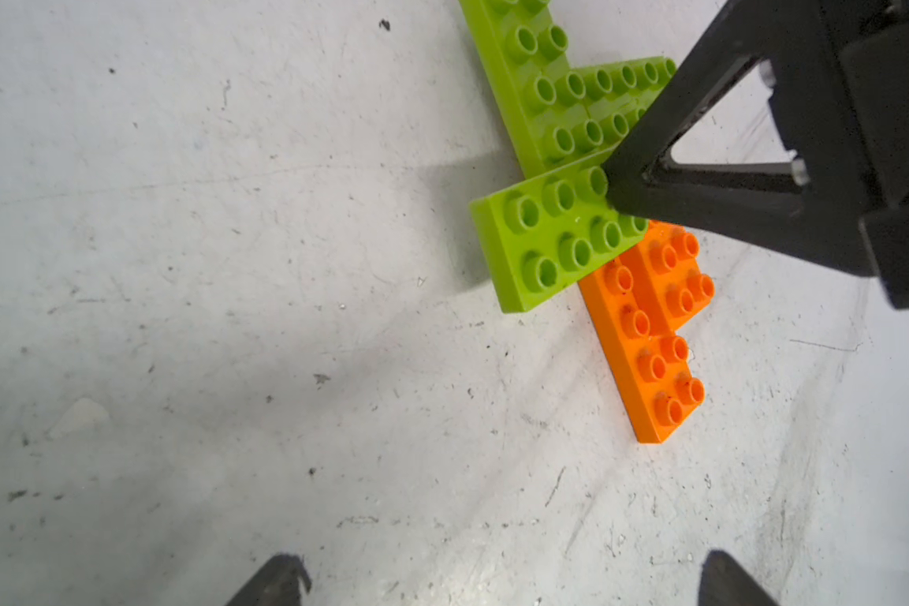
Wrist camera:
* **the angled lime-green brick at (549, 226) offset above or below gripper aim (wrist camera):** up: 3 centimetres
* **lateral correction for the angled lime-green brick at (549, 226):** right
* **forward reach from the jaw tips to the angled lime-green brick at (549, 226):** 8 centimetres
